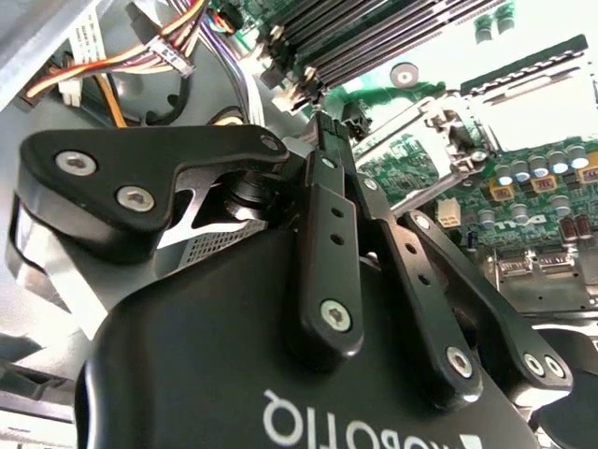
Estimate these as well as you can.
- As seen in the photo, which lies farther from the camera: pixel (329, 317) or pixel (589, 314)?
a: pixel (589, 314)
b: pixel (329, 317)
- a: pixel (589, 314)
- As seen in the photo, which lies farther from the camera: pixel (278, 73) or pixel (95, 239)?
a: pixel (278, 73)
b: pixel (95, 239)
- a: pixel (278, 73)
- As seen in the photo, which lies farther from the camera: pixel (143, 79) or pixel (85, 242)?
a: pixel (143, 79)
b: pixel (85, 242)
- a: pixel (143, 79)
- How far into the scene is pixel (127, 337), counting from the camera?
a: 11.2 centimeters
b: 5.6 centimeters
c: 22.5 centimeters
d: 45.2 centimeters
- b: 5.6 centimeters
